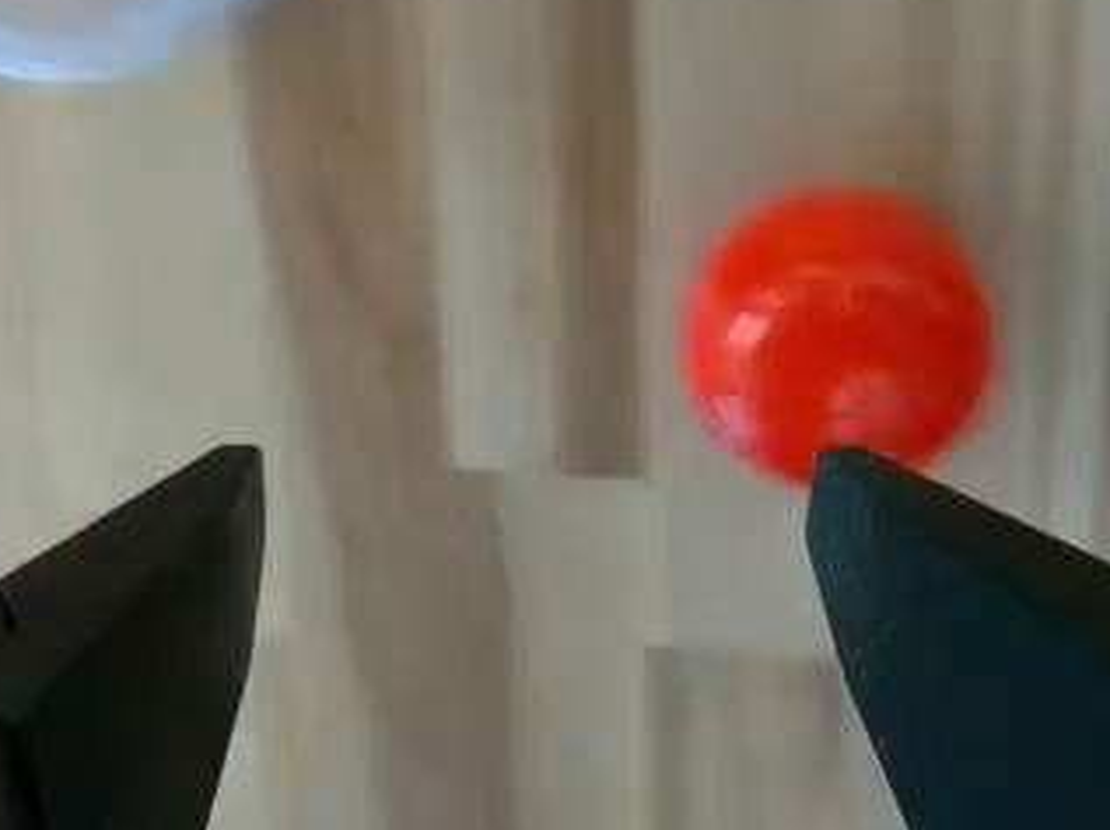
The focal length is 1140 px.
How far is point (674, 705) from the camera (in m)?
0.253
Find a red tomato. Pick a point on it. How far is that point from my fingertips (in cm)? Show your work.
Where the fingertips would meet: at (562, 507), depth: about 11.0 cm
Red tomato: at (835, 334), depth: about 19.1 cm
Forward = object depth - fingertip depth = 19.1 - 11.0 = 8.1 cm
Right of the fingertips: about 5.4 cm
Down from the fingertips: about -1.5 cm
Straight-line distance = sqrt(forward^2 + right^2 + down^2) = sqrt(8.1^2 + 5.4^2 + (-1.5)^2) = 9.8 cm
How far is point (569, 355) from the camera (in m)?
0.238
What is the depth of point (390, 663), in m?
0.271
